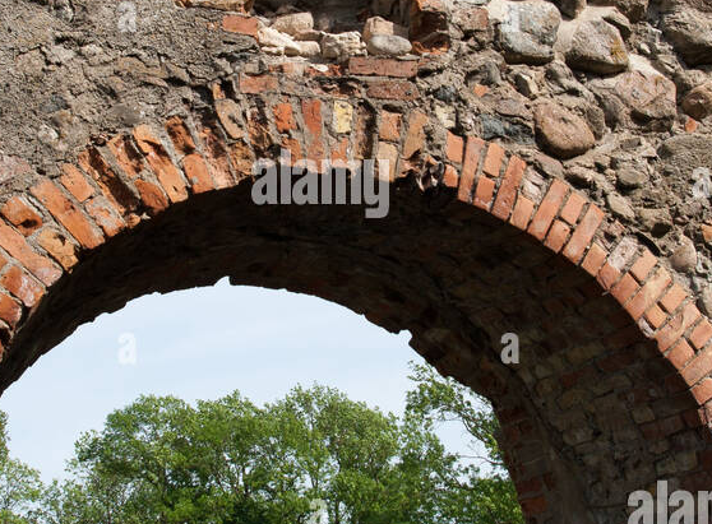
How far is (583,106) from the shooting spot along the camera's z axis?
378 cm

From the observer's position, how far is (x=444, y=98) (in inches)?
141

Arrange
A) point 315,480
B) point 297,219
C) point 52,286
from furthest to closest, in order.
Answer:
point 315,480
point 297,219
point 52,286

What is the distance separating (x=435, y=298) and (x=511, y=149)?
82 centimetres

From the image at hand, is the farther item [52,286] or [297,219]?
[297,219]

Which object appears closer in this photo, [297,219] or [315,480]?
[297,219]

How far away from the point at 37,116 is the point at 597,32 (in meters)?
2.01

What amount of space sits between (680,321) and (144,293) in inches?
78.9

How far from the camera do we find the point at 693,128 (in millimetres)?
3932

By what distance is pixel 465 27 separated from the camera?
3689 mm

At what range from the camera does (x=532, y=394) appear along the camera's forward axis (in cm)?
423

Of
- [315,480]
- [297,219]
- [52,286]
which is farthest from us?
[315,480]

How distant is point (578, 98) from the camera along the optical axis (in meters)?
3.78

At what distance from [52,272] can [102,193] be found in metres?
0.28

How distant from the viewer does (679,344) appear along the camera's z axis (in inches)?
142

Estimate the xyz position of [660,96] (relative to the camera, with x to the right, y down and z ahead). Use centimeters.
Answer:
(110, -60, 391)

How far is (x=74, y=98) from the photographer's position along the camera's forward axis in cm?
319

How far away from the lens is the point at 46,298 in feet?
10.3

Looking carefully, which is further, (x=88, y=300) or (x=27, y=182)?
(x=88, y=300)

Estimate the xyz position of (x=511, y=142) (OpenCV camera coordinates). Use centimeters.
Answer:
(52, -41, 363)

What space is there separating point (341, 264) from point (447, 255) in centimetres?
51

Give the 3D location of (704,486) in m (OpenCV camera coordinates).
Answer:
(1.16, 0.75, 3.62)

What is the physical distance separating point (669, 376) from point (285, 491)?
34.1 meters
